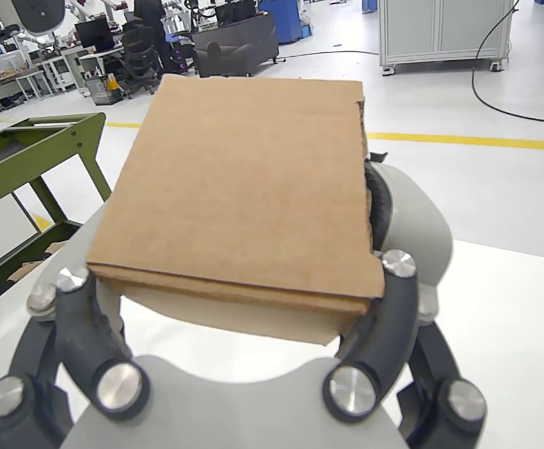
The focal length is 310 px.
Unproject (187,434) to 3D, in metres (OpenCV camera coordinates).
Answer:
(-0.015, 0.037, 0.058)

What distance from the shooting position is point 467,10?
2204 millimetres

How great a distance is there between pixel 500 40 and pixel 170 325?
10.102ft

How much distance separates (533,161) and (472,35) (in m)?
1.497

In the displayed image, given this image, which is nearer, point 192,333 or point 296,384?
point 296,384

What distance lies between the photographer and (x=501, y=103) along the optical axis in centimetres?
197.3

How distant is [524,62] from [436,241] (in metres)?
3.380

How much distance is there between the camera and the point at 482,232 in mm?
1213

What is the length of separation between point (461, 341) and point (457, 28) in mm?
2904

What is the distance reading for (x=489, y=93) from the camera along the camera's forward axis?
2.108 m

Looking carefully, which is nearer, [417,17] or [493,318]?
[493,318]

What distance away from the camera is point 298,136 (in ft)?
0.323

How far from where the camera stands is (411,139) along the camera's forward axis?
1839 millimetres

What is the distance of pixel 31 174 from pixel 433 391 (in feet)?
2.218

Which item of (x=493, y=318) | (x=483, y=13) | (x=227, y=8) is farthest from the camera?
(x=227, y=8)

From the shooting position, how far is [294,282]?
0.078 meters

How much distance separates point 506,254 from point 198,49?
4.334m

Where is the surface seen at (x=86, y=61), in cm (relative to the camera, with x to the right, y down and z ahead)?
(-255.4, -218.5, 374.5)

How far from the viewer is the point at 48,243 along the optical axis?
2.884ft

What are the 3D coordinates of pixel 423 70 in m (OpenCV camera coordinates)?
(1.381, -1.396, 2.731)

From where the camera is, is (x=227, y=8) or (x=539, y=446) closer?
(x=539, y=446)

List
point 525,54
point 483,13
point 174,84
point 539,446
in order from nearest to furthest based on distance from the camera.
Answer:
point 174,84 → point 539,446 → point 483,13 → point 525,54

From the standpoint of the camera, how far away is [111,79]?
3.818 meters
